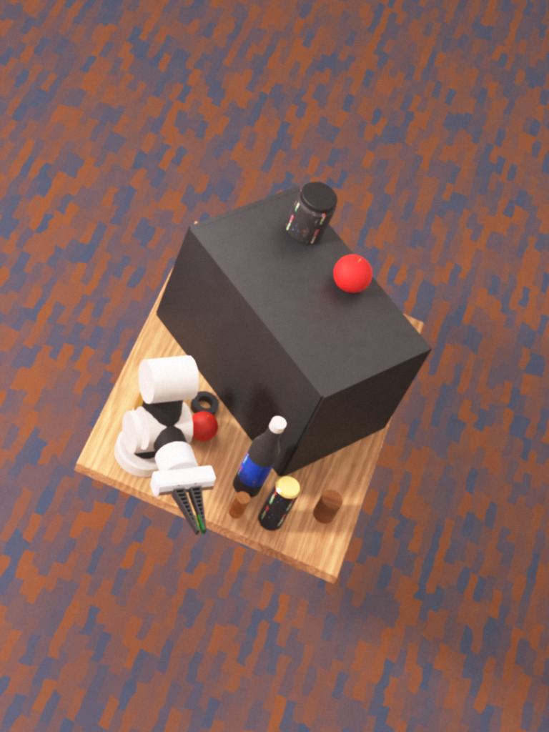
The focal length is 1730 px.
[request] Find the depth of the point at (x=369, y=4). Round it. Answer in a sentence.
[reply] The point at (x=369, y=4) sits about 19 ft away.
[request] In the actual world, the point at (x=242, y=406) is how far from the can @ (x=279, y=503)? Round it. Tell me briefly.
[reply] Straight line: 1 ft.
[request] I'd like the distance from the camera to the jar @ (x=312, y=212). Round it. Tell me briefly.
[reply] Close to 12 ft.
